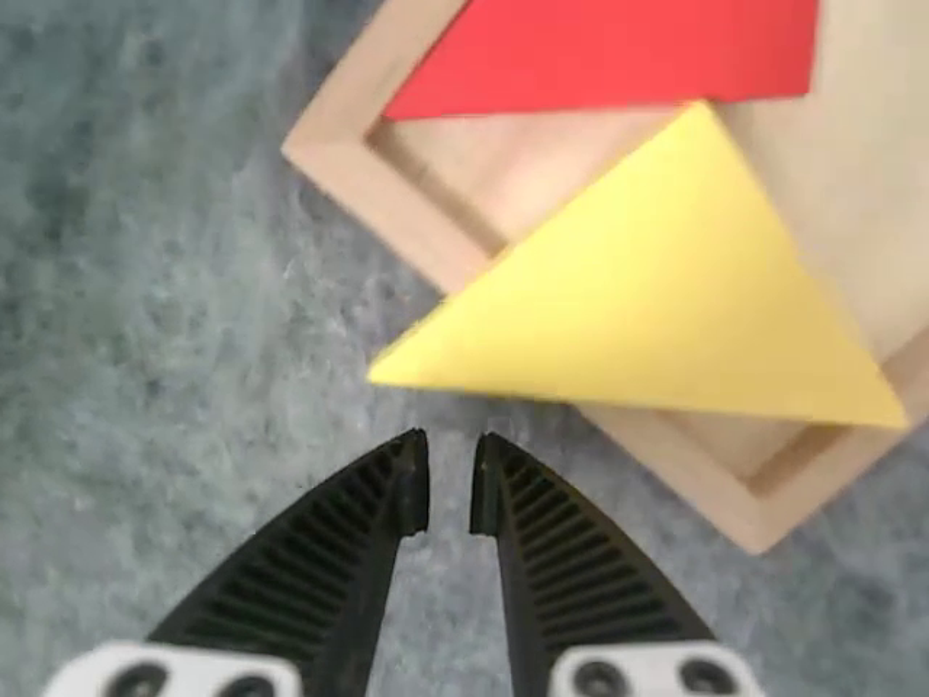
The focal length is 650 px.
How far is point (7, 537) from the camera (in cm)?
14.0
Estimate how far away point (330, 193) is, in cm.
11.2
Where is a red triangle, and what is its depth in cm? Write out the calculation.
Pixel: (610, 51)
Edge pixels: (421, 61), (813, 40)
Size in the image = √((813 − 421)² + (61 − 40)²) = 393 px
Physical size ≈ 6.3 cm
Distance = focal length × physical size / size in the image = 650 × 6.3 / 393 = 10.4 cm
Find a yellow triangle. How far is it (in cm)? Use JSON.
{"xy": [653, 289], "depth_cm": 10.9}
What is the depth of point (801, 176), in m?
0.119
